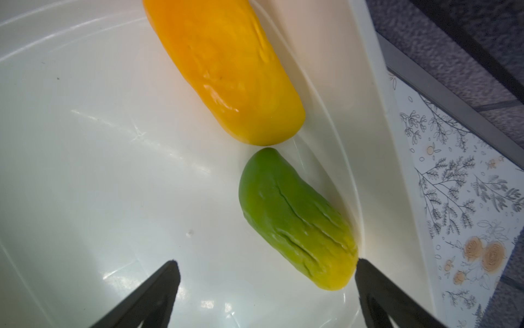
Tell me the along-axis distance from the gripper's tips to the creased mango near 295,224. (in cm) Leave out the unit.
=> 2.9
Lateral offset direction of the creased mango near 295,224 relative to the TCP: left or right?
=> right
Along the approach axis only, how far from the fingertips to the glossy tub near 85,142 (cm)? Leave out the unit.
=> 5.9
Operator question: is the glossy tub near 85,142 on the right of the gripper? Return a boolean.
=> False
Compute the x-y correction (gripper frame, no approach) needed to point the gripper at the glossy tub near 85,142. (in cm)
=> left 12.8, up 4.3
